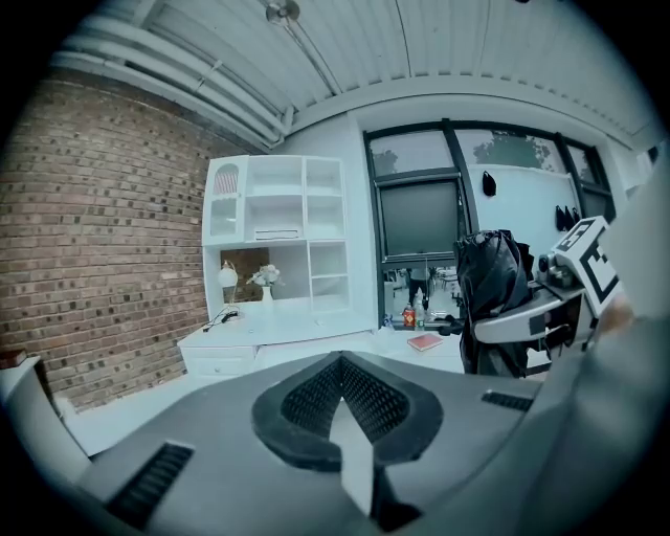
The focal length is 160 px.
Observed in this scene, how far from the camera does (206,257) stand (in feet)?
2.836

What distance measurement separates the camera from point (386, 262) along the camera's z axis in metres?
1.454

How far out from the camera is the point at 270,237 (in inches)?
37.63

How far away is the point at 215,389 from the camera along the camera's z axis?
0.176 ft

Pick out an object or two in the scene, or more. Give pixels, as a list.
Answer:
- umbrella (492, 298)

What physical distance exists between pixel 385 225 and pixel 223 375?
5.499 feet

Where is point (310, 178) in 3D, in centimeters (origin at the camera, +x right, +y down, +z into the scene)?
(-23.6, -79.7, 123.3)

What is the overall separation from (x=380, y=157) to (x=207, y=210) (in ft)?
5.422

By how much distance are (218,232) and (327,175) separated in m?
0.970

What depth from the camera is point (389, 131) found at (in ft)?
4.400

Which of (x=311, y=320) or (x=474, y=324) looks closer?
(x=474, y=324)

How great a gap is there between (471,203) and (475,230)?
0.250 m

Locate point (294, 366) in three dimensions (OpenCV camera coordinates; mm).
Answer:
(-27, 59, 87)

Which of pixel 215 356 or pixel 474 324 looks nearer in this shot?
pixel 474 324

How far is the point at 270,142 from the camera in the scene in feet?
4.574

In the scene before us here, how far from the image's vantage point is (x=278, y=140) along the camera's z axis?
1386mm

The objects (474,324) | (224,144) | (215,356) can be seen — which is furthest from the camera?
(224,144)

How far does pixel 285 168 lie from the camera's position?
107.5cm
